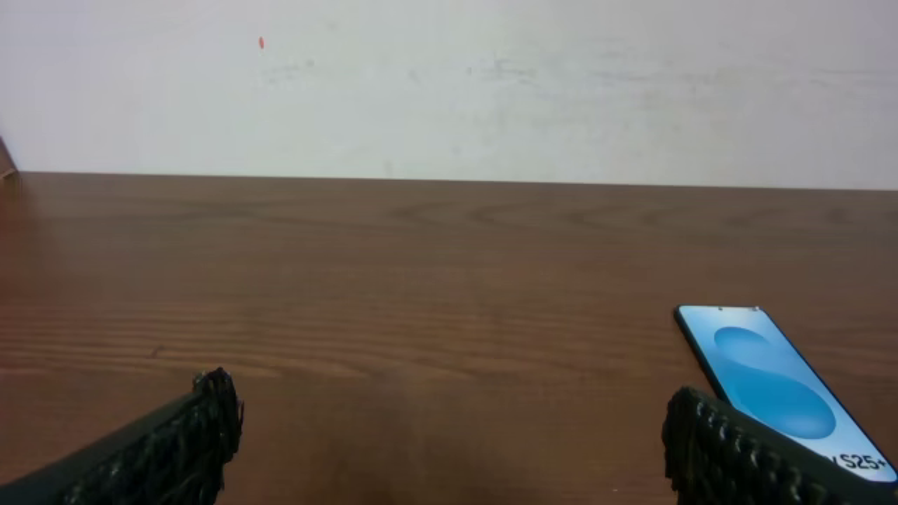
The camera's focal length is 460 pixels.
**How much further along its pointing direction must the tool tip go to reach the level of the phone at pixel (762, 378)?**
174 millimetres

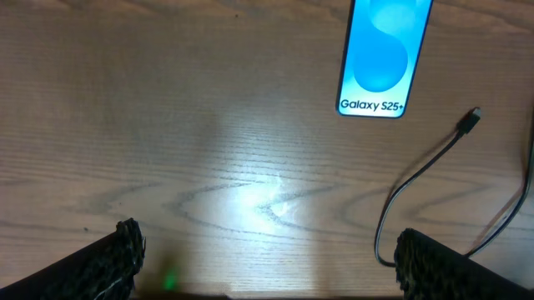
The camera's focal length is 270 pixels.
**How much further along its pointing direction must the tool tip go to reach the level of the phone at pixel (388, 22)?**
213 millimetres

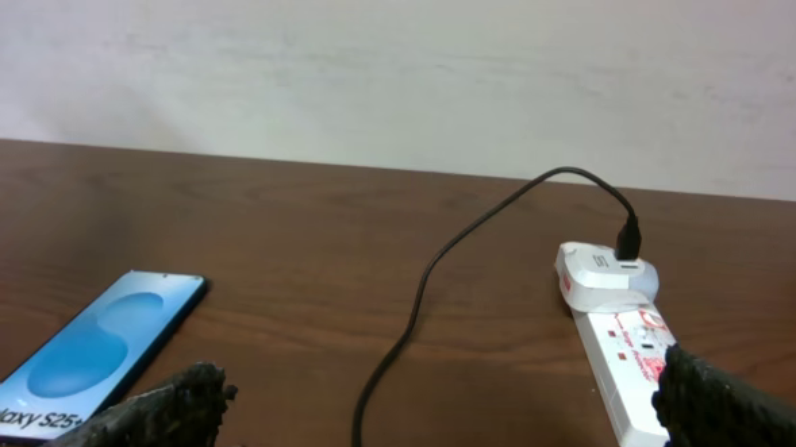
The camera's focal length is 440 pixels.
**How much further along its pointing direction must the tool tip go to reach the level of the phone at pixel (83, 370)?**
145 millimetres

